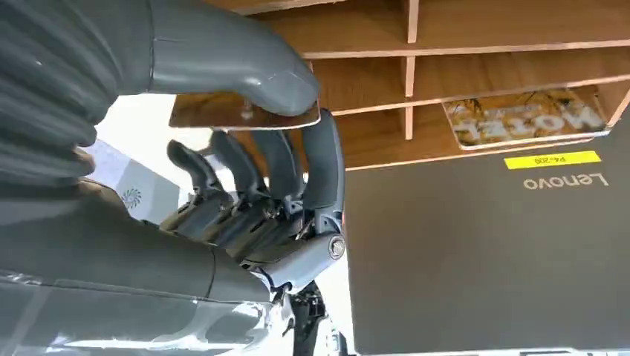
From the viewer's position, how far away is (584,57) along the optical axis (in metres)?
0.145

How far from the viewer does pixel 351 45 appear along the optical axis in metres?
0.138

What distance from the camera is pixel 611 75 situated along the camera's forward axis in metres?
0.140

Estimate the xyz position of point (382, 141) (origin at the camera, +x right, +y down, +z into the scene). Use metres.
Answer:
(0.037, -0.022, 0.177)

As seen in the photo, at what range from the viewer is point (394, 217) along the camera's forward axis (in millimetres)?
258

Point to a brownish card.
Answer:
(211, 113)

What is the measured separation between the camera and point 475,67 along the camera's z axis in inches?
5.99

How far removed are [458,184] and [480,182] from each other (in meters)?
0.018

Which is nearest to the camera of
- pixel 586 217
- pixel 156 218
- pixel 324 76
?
pixel 324 76

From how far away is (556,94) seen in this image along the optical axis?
0.464 feet

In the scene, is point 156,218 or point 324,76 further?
point 156,218

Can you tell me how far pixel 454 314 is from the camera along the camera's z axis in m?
0.209

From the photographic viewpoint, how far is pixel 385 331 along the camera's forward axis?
209 millimetres

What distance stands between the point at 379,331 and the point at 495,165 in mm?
173

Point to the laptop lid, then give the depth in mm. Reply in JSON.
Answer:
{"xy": [484, 253], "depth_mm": 230}

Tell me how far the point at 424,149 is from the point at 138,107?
1.032 feet

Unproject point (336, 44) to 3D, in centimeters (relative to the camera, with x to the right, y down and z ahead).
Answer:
(0.9, -5.9, 13.9)

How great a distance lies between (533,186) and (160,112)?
0.374m

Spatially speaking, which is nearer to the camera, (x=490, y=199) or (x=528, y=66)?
(x=528, y=66)
